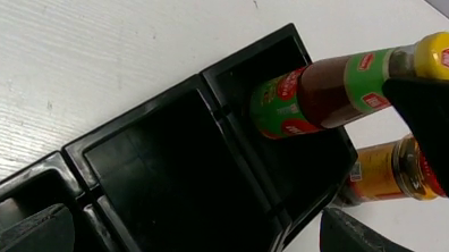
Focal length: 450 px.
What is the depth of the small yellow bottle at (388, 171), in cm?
44.2
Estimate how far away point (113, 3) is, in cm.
39.2
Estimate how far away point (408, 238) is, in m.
0.577
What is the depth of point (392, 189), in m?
0.431
